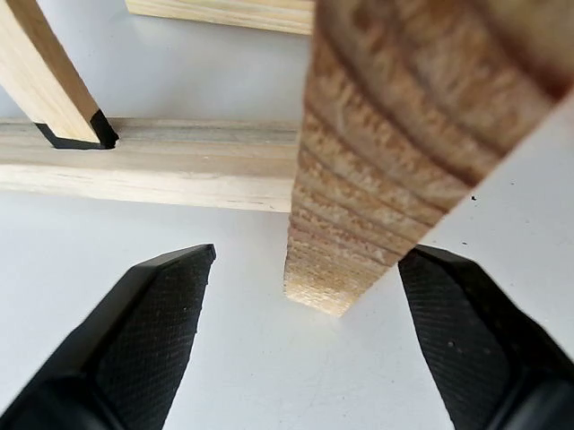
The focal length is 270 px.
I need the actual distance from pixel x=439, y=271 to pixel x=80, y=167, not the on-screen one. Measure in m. 0.148 m
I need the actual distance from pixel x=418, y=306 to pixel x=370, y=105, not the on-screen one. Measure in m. 0.061 m
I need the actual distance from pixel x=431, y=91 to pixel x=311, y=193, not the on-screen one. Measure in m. 0.029 m
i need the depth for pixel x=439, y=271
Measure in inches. 2.7 in
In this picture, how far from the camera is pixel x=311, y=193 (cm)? 6.0 cm
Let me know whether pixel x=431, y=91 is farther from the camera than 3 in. no
